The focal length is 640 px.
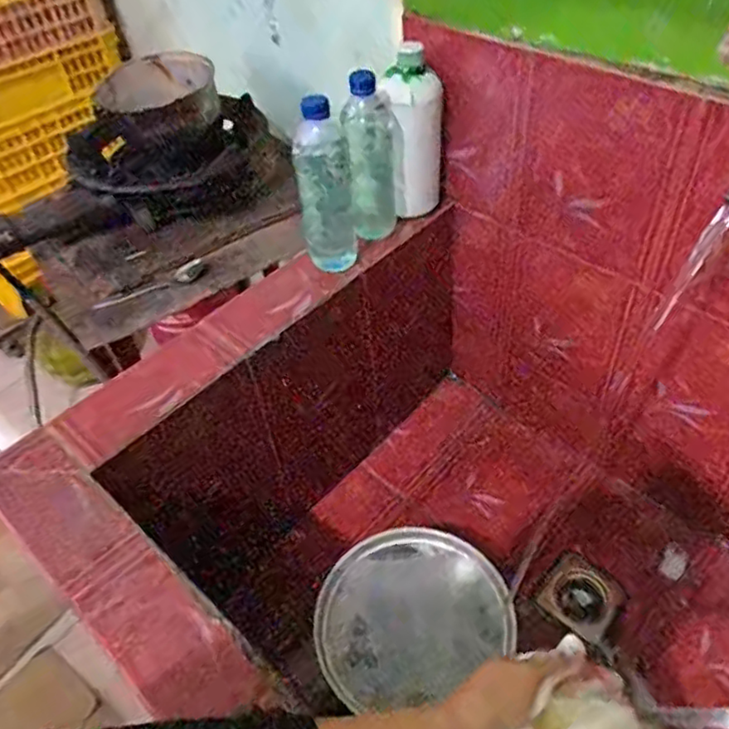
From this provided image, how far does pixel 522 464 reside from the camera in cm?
106.5

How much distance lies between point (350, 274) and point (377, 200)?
109 mm

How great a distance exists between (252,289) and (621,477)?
633mm

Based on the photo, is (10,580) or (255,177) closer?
(255,177)

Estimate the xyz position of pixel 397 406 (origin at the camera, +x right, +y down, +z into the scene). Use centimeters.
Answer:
(5.7, 7.1, 108.2)

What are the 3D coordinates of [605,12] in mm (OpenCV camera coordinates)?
(378, -555, 956)

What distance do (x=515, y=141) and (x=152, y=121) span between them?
634 millimetres

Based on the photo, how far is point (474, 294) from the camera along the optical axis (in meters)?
1.01

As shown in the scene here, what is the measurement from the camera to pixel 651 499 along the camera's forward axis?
38.04 inches

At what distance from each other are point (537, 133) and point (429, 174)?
0.17m

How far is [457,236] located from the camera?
955 millimetres

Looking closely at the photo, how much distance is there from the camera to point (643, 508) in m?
0.97

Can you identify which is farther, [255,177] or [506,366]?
[255,177]

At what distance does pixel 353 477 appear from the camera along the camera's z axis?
3.560ft

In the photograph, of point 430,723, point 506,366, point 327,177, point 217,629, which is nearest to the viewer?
point 430,723

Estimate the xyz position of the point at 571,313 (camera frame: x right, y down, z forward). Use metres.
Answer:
(0.313, -0.076, 0.941)

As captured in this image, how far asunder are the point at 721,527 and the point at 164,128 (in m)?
1.10

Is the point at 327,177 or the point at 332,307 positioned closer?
the point at 327,177

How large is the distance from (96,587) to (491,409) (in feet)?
2.20

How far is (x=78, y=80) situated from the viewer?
6.829 ft

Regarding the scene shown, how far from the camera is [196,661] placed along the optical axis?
0.54 metres

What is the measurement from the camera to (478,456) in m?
1.08

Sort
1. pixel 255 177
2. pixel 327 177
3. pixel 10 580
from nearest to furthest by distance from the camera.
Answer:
pixel 327 177, pixel 255 177, pixel 10 580
